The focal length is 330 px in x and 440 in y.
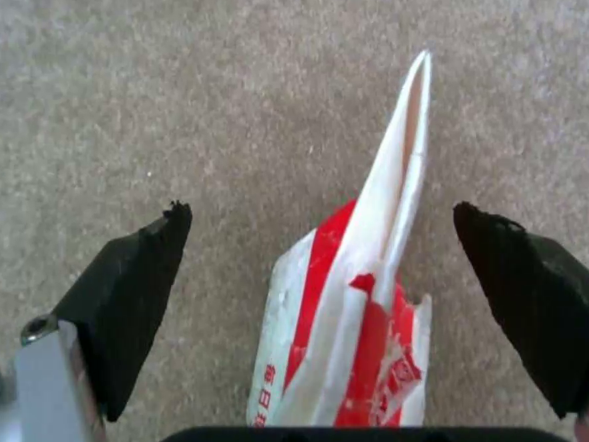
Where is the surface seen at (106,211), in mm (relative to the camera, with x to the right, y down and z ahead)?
(-102, -4, 175)

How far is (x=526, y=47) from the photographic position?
19.3 cm

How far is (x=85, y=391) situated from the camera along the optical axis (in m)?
0.066

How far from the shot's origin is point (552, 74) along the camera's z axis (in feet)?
0.621

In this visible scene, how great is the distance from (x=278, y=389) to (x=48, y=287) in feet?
0.410

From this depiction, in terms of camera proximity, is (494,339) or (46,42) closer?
(494,339)

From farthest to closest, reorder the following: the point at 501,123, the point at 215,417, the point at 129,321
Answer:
the point at 501,123 → the point at 215,417 → the point at 129,321

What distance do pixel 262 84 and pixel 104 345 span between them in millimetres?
144

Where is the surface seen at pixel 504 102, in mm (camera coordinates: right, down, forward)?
(123, -52, 186)

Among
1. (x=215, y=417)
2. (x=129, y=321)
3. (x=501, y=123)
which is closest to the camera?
(x=129, y=321)

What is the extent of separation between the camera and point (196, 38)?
0.640ft

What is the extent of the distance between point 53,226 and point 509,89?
0.860 feet

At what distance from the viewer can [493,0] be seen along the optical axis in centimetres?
19.9

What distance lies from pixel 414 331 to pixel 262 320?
0.074 m

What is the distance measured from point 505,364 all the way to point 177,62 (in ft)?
0.709

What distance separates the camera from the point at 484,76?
19.0 cm

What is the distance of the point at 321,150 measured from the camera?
0.182 m

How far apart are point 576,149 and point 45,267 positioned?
292 mm

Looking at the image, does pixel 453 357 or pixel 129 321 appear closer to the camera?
pixel 129 321

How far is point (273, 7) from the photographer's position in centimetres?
19.9

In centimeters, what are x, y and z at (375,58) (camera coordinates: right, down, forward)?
(4.8, -7.3, 19.3)

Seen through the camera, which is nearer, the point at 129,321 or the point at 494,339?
the point at 129,321

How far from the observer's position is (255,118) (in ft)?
0.609
